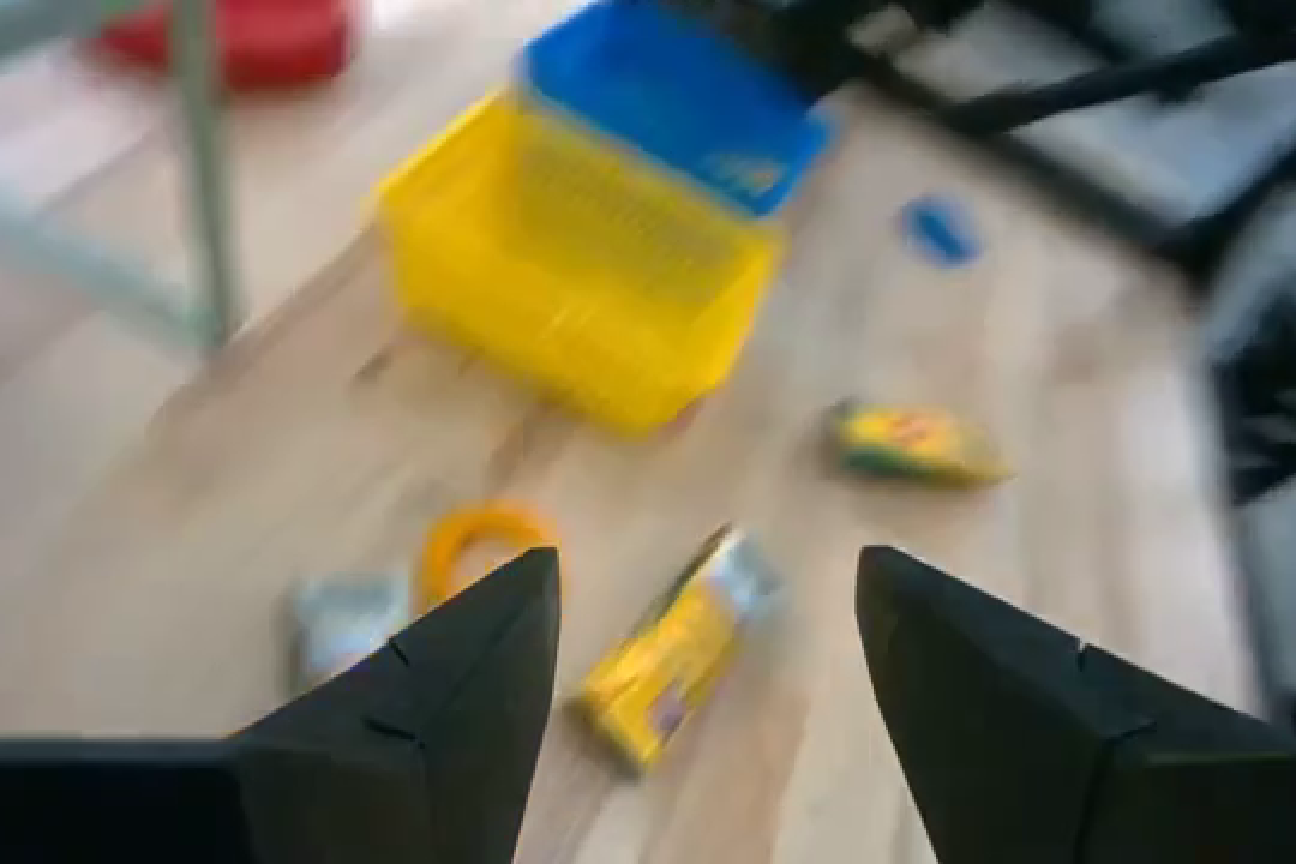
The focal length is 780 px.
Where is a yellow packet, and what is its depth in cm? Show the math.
Location: (675, 649)
Opposite edges: (648, 616), (719, 680)
Apparent size = √((719 − 648)² + (680 − 616)²) = 96 px
True size ≈ 3.3 cm
Distance = focal length × true size ÷ apparent size = 780 × 3.3 ÷ 96 = 26.8 cm
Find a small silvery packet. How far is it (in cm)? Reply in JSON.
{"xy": [351, 630], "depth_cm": 23.1}
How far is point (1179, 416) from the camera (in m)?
0.518
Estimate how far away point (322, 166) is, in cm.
37.0
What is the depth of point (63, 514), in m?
0.241
